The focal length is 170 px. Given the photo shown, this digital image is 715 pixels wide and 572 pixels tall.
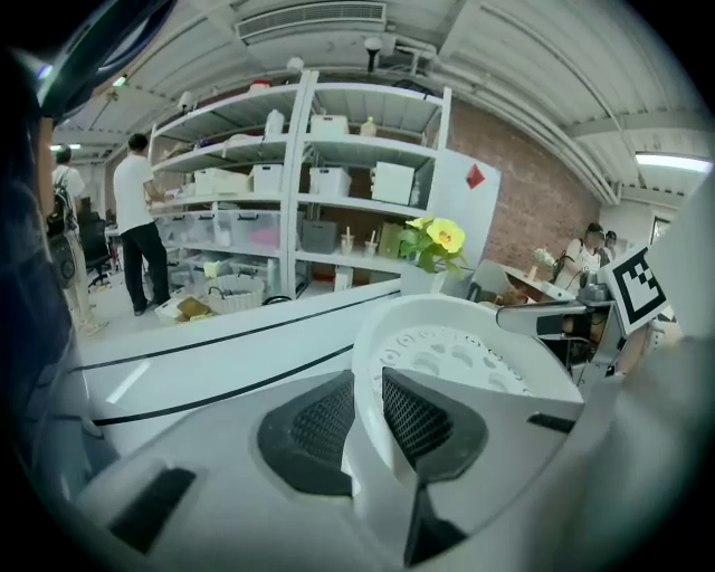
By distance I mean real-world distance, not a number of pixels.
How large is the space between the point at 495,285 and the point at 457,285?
0.30 metres

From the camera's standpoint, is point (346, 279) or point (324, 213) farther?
point (324, 213)

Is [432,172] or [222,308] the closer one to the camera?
[222,308]

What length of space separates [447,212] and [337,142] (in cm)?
89.5

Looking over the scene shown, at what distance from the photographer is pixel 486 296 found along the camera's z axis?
3.559 ft

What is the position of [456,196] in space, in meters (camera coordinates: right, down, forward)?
(0.658, -0.642, 1.035)

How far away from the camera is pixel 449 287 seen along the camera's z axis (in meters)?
1.29

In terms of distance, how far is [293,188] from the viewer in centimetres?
100.5

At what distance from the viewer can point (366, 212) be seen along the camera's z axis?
162.1cm

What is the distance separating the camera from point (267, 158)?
4.173 feet

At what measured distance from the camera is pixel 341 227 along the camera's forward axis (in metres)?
1.68

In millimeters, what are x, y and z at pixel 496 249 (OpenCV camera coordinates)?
(1625, -446, 1739)

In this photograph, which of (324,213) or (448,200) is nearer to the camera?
(448,200)

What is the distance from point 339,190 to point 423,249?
3.698 feet

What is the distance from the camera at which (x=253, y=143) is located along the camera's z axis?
2.816 ft

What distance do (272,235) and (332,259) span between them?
47.9 centimetres

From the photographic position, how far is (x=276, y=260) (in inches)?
48.64
